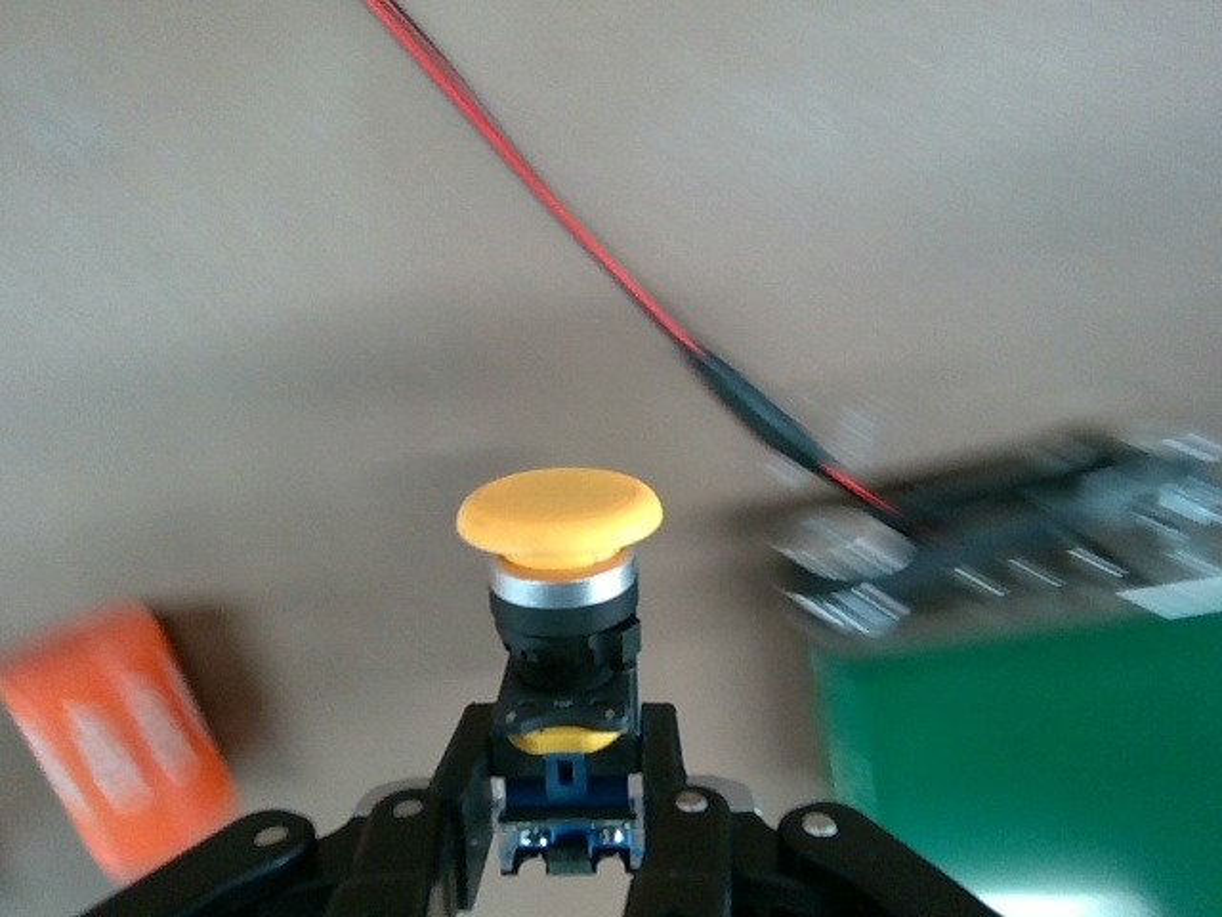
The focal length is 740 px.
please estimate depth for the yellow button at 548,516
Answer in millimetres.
135 millimetres
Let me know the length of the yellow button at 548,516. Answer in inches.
1.5 inches
